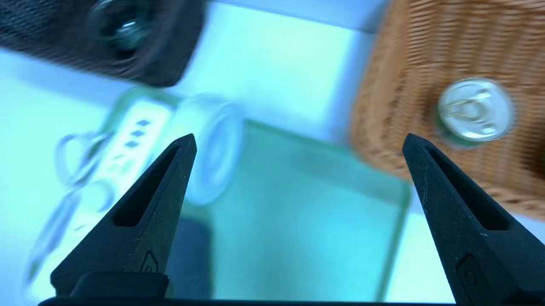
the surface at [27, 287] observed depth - 0.31 m
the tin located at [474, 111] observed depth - 0.27 m
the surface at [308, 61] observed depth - 0.38 m
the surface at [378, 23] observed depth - 0.35 m
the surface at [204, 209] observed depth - 0.32 m
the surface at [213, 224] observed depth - 0.32 m
